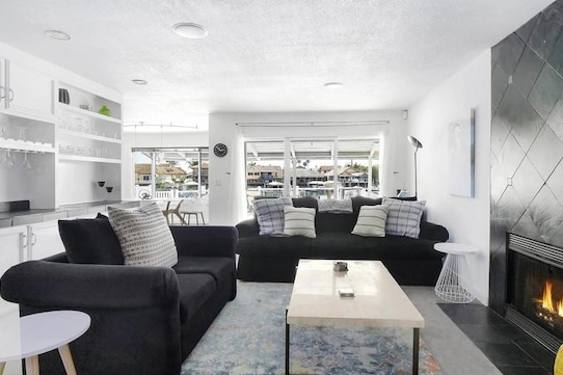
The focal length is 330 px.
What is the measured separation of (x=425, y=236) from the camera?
3.73 meters

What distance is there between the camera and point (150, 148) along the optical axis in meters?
8.59

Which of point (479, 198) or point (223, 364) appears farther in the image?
point (479, 198)

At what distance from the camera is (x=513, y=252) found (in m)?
2.55

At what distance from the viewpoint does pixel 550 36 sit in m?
2.14

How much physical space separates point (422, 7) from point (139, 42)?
90.1 inches

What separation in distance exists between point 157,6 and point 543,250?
3138 mm

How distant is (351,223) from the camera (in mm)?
4262

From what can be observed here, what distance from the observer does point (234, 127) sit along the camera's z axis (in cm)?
598

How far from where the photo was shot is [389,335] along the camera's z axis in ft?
7.67

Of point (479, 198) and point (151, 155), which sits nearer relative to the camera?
point (479, 198)

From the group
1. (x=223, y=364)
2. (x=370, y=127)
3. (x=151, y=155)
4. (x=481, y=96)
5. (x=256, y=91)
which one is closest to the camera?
(x=223, y=364)

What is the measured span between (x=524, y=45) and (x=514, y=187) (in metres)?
1.08

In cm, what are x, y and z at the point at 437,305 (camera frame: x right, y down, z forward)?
(141, 107, 289)

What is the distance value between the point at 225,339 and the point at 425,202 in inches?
119

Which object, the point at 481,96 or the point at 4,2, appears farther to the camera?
the point at 481,96

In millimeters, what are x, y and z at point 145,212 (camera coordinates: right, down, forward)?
(-1007, 187, 2519)

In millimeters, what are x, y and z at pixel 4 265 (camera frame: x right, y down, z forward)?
(-2221, 628, 2772)

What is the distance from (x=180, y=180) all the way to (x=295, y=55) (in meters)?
6.47

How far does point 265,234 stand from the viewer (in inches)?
158

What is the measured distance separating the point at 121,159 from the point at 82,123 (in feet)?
2.09

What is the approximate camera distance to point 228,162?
237 inches

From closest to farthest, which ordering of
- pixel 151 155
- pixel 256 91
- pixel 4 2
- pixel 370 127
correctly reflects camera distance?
pixel 4 2, pixel 256 91, pixel 370 127, pixel 151 155
